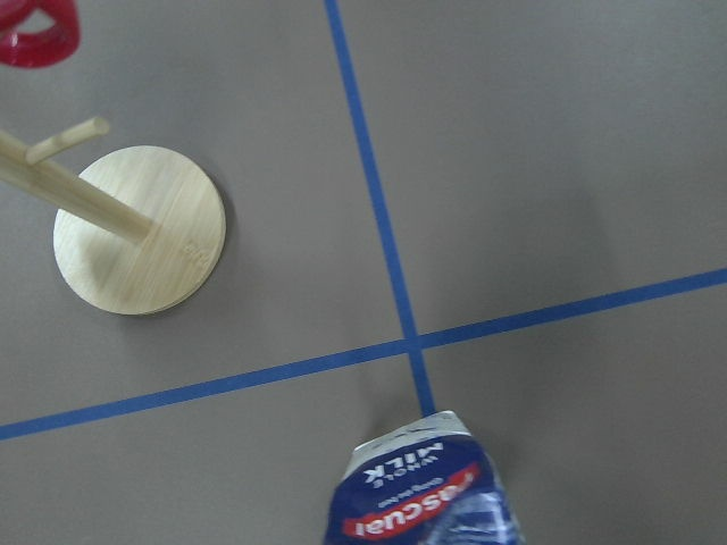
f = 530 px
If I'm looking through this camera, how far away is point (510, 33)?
41.1 cm.
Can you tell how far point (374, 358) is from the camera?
37.6 cm.
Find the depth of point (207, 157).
41.1 cm.
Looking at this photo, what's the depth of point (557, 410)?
36.2 cm.
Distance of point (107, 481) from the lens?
37.5 cm.
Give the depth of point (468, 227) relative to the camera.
38.7 cm.
